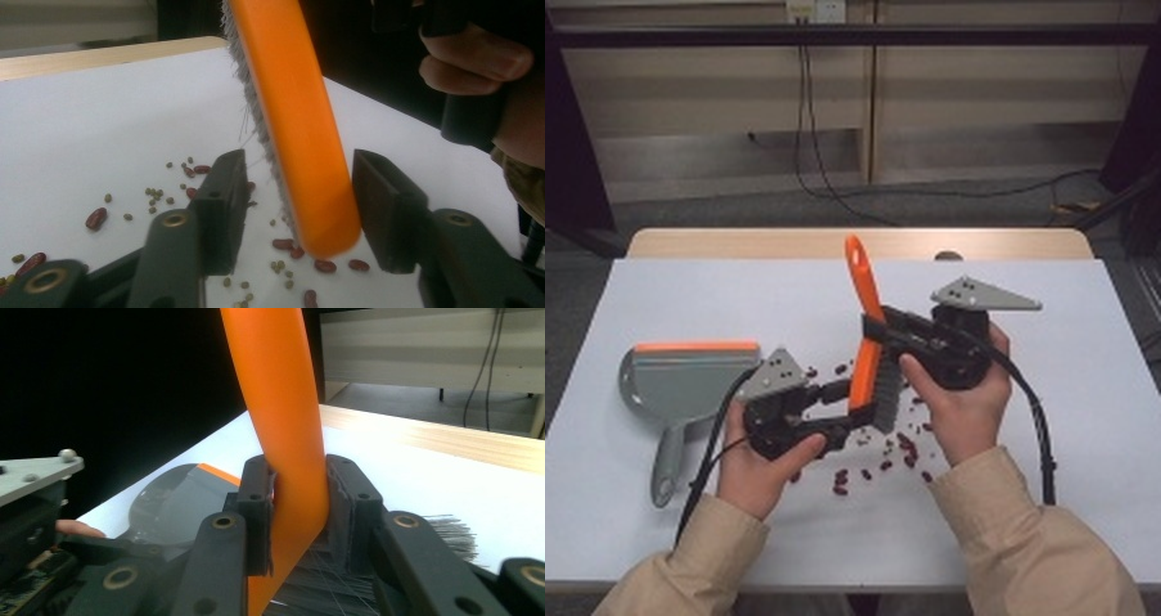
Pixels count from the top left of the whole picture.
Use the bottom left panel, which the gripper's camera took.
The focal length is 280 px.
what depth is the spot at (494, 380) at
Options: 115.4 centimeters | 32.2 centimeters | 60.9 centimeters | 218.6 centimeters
115.4 centimeters
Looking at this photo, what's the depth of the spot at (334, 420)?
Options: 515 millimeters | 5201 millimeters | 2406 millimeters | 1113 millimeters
515 millimeters
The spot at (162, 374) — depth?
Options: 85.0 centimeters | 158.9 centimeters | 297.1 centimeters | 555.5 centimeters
85.0 centimeters
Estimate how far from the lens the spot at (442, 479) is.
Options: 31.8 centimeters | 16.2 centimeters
31.8 centimeters
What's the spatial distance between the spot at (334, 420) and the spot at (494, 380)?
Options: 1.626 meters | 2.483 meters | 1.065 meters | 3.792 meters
1.065 meters
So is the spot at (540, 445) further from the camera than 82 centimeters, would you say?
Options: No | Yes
No
